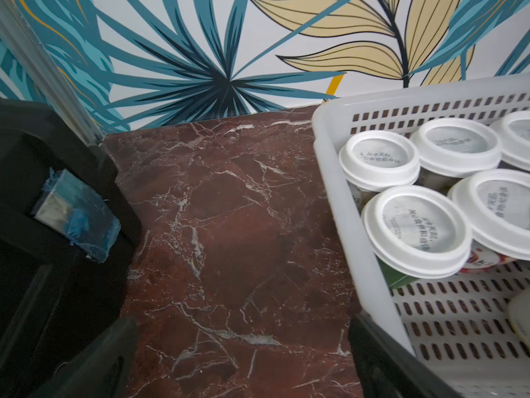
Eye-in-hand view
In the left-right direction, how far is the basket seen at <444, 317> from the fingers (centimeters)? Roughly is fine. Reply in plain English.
The left-right offset of the basket seen at <444, 317> with respect to the end effector is 18 cm right.
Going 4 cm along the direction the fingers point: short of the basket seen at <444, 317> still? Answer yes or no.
Yes.
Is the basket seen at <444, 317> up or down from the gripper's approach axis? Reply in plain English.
To aim directly at the basket seen at <444, 317>, the end effector must shift, in its own frame, down.
